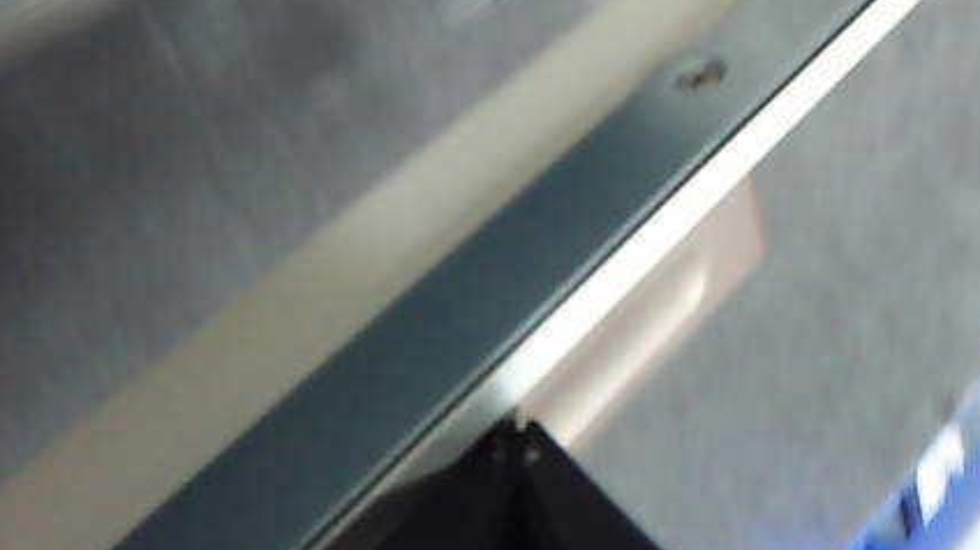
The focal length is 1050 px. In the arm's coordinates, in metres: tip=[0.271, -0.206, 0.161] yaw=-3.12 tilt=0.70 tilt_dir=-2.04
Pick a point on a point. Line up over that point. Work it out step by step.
Point: at (516, 440)
Spot straight below the gripper: (287, 504)
Offset right in the image ≈ -0.001 m
Offset up in the image ≈ 0.006 m
Image right, in the arm's axes = (cos(yaw), sin(yaw)) = (cos(-3.12), sin(-3.12)) = (-1.000, -0.022)
Image up, in the arm's axes = (-sin(yaw), cos(yaw)) = (0.022, -1.000)
Move = offset right * image right + offset up * image up = -0.001 * (-1.000, -0.022) + 0.006 * (0.022, -1.000) = (0.001, -0.006) m
New position = tip + move = (0.271, -0.206) + (0.001, -0.006) = (0.272, -0.212) m
Distance to move = sqrt(0.001^2 + (-0.006)^2) = 0.006 m
Lined up already (within 0.02 m)? 0.006 < 0.02, so yes
